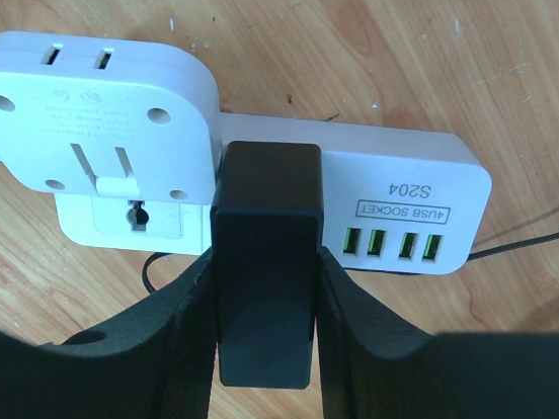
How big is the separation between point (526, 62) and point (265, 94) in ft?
0.324

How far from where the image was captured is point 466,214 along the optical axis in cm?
15.8

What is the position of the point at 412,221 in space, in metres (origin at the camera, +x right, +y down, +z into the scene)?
(0.049, 0.004, 0.161)

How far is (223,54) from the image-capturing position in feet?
0.533

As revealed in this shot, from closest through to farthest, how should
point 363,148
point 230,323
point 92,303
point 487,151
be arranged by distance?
point 230,323 < point 363,148 < point 487,151 < point 92,303

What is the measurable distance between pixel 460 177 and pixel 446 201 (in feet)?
0.034

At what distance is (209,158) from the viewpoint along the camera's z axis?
0.122m

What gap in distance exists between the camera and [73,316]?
23.3cm

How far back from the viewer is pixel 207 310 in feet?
0.379

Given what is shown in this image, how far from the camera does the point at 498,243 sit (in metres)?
0.200

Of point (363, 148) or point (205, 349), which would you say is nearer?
point (205, 349)

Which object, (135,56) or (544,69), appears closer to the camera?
(135,56)

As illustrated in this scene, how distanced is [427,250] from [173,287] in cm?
10.8

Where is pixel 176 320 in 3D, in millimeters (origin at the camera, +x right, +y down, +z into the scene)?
(-20, 21, 85)

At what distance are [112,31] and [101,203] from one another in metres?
0.064

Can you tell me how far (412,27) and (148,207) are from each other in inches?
4.60

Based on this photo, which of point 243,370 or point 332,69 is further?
point 332,69

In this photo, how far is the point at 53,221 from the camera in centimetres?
20.4

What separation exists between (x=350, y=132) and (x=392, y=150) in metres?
0.019

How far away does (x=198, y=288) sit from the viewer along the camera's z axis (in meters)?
0.105

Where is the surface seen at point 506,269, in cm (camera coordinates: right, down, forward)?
(10.9, 2.9, 20.7)

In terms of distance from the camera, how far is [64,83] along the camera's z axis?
0.337ft

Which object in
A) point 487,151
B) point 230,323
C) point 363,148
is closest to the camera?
point 230,323
